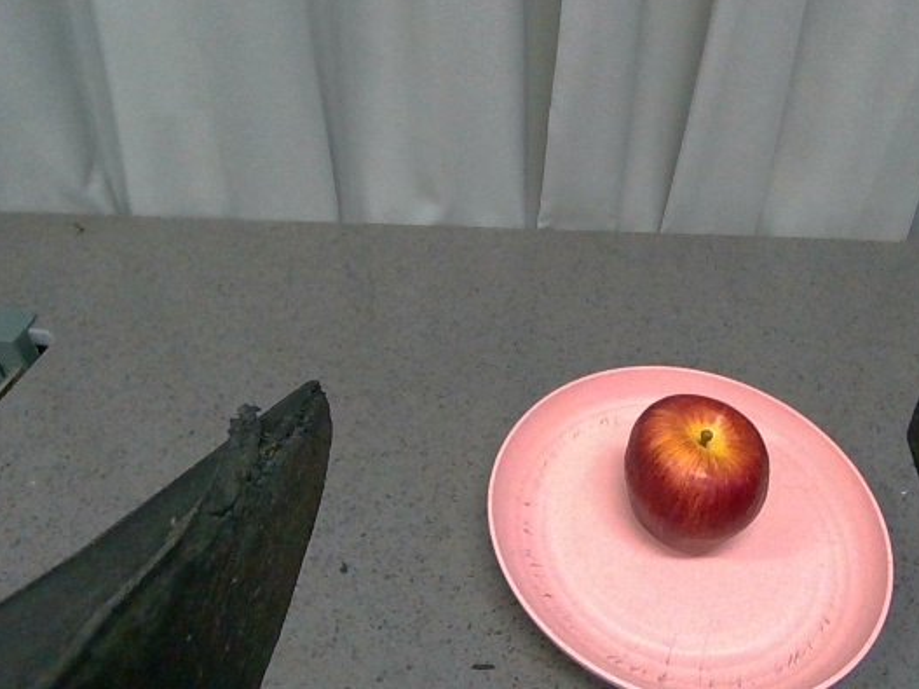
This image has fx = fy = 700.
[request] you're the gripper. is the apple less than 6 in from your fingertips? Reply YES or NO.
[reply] NO
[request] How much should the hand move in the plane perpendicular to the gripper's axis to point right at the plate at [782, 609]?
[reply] 4.5 in to the right / 10.5 in down
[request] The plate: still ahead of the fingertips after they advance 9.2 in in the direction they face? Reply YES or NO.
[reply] NO
